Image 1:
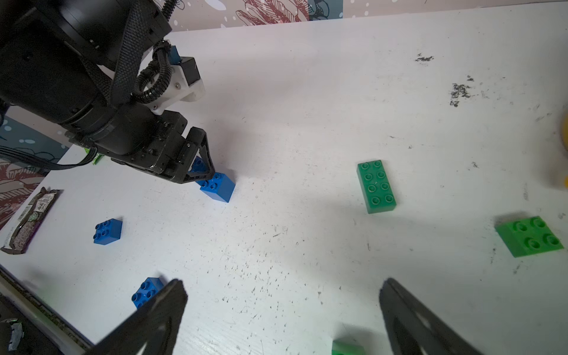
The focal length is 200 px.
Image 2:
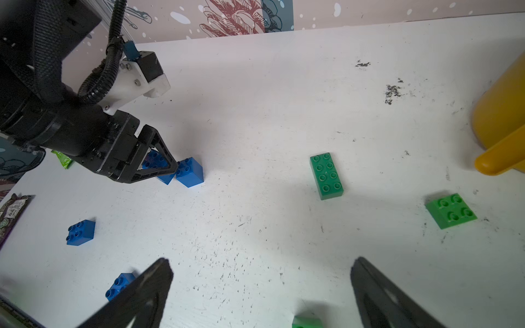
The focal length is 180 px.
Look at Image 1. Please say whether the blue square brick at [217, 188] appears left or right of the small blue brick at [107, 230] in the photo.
Right
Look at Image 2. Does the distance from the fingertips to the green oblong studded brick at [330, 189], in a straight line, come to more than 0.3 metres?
No
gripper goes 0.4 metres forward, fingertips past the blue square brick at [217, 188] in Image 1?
Yes
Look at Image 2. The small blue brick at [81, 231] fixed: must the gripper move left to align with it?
Yes
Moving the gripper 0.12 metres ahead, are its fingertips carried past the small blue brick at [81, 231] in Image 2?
No
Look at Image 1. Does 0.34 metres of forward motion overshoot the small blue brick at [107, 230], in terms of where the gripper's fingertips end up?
Yes
